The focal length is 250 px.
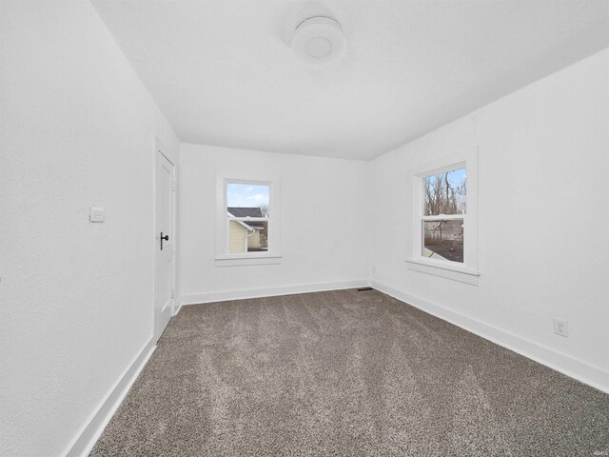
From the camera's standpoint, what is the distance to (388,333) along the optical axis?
106 inches

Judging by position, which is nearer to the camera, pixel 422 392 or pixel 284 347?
pixel 422 392

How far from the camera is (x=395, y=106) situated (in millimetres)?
2590

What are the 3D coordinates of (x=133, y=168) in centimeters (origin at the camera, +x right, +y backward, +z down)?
(-132, -195, -47)

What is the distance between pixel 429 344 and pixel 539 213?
1.51 meters

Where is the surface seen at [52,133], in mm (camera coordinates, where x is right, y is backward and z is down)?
(-1092, -1093, -411)

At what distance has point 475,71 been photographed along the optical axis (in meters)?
2.01

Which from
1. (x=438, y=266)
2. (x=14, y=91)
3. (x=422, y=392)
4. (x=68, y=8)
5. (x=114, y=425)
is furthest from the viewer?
(x=438, y=266)

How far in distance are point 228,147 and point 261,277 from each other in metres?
2.11

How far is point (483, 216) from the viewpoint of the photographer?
263cm

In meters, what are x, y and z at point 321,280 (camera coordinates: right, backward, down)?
(0.29, -4.45, 0.92)

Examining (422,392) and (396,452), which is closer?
(396,452)

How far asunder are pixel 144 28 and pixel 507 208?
3.22 m

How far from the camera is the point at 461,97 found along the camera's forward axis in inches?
95.1

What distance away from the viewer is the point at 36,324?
1.01m

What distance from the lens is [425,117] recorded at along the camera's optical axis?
286 centimetres

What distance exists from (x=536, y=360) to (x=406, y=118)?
2619 millimetres

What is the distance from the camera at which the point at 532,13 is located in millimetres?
1456

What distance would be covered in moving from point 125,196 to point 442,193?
137 inches

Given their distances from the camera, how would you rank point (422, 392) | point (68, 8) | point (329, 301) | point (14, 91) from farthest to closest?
point (329, 301) > point (422, 392) > point (68, 8) > point (14, 91)

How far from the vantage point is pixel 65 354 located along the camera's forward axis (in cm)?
117

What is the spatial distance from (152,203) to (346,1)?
2.16 meters

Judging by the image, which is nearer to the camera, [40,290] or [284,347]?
[40,290]
